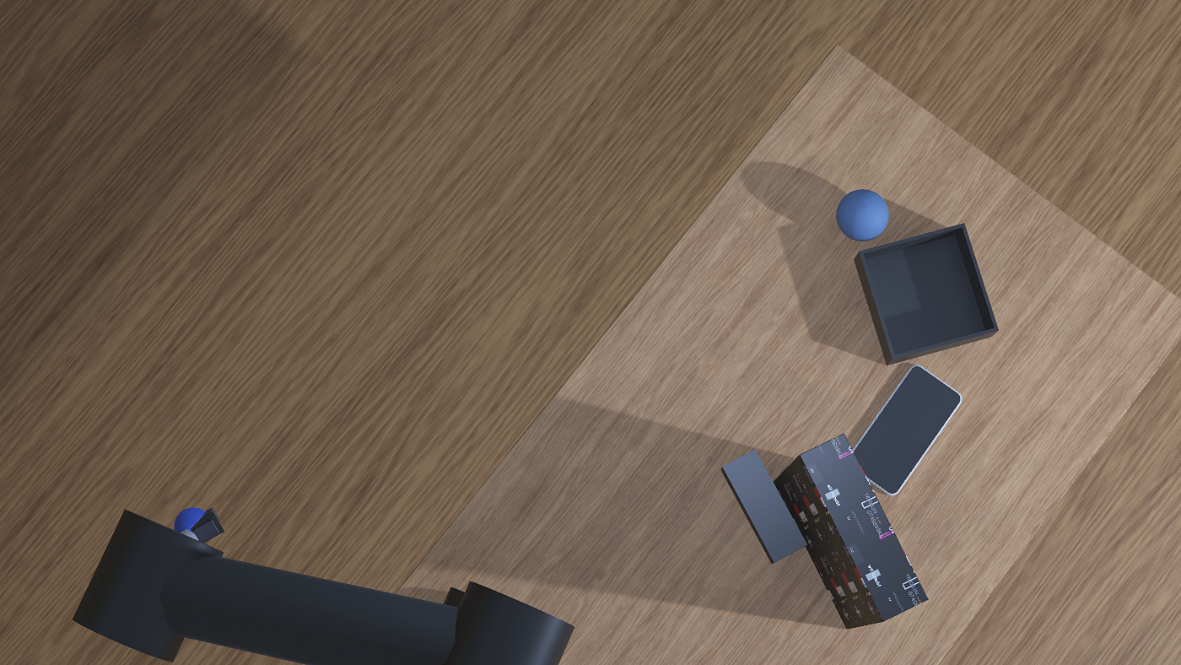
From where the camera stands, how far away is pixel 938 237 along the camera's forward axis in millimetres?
2400

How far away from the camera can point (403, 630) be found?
1612 mm

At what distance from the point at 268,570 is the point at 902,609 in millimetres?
740

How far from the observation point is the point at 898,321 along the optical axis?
2395 mm

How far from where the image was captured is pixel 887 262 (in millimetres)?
2409

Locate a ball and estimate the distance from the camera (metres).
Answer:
(862,215), 2.356 metres

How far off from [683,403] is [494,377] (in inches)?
38.97

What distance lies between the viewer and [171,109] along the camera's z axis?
134.25 inches

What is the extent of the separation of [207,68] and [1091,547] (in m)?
1.807

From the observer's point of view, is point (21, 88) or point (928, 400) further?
point (21, 88)

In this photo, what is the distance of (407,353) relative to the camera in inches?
131.09

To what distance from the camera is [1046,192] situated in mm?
3394

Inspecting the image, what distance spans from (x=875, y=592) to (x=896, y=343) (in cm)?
44.0

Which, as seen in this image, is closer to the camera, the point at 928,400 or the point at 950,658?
the point at 928,400

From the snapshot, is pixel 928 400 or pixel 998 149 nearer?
pixel 928 400

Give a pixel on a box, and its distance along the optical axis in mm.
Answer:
(849, 535), 2064 mm

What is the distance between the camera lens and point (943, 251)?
2.412 meters

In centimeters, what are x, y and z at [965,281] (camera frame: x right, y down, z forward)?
(48.3, -6.6, 240.5)

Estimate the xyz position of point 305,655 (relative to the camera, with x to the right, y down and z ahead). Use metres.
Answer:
(-0.250, 0.284, 1.641)
